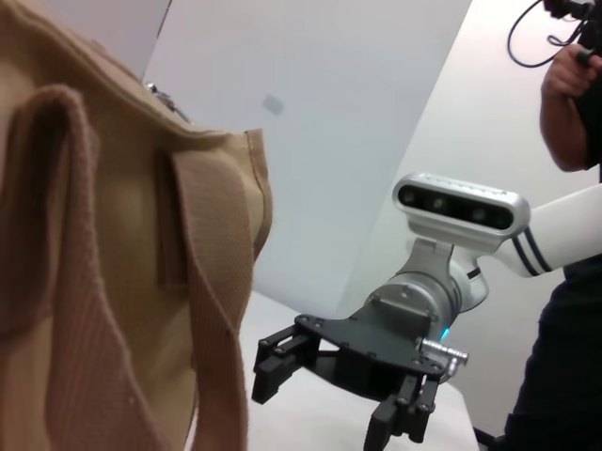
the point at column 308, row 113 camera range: 35in.
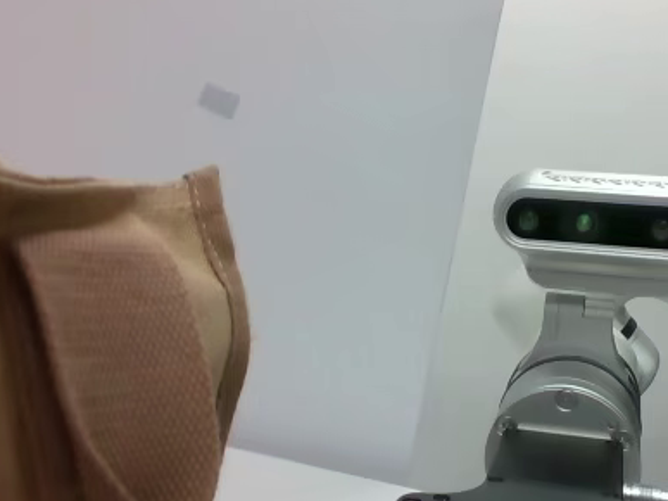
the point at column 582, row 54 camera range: 66in.
